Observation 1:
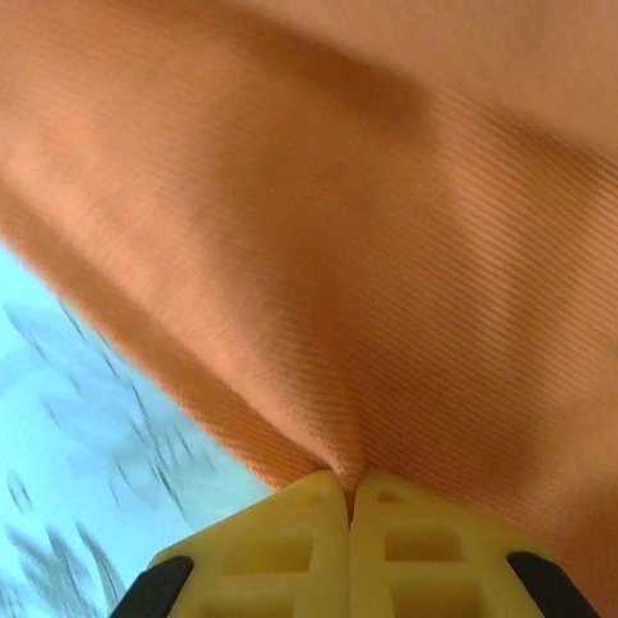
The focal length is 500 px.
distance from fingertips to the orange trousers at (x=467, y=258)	4.9 centimeters
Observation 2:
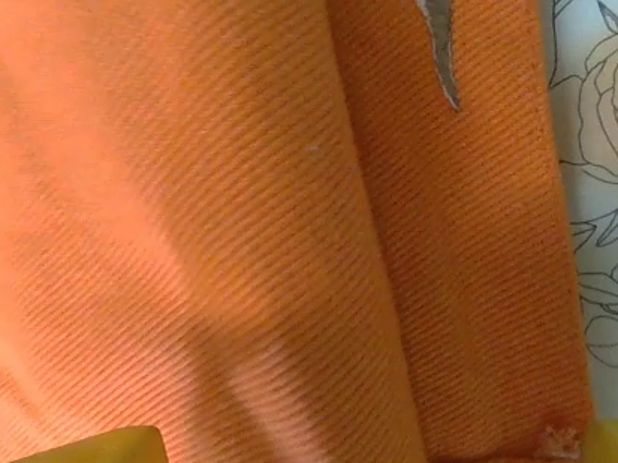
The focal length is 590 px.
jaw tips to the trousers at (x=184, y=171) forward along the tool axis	1.1 centimeters
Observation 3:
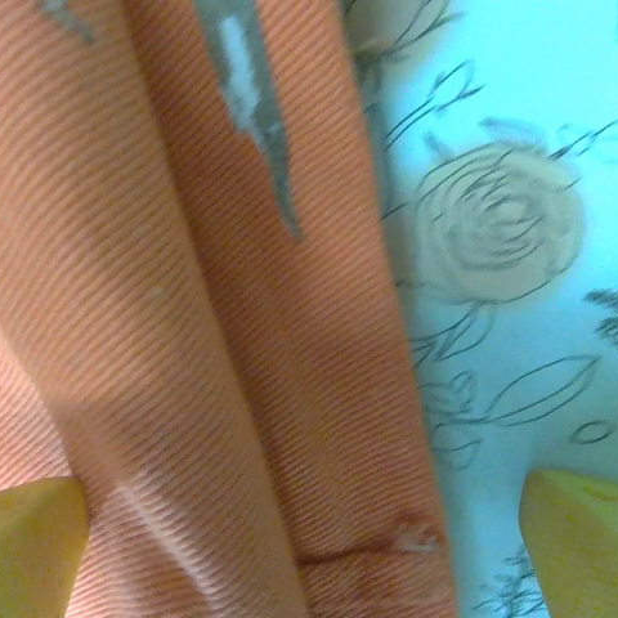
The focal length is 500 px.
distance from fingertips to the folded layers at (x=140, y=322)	4.6 centimeters
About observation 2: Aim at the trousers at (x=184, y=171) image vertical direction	up
